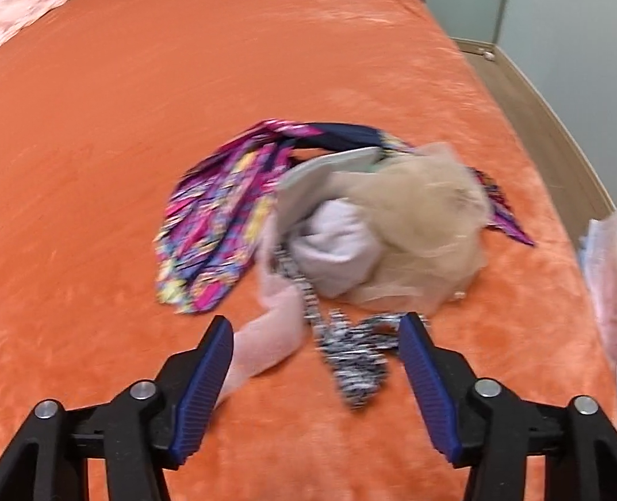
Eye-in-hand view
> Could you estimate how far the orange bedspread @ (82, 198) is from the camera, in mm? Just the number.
312
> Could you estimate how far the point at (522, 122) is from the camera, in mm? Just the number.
1261
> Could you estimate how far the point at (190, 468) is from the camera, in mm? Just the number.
182
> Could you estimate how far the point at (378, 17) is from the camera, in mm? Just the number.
611
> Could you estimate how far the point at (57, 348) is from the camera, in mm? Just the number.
220
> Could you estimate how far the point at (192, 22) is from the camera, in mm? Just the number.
604
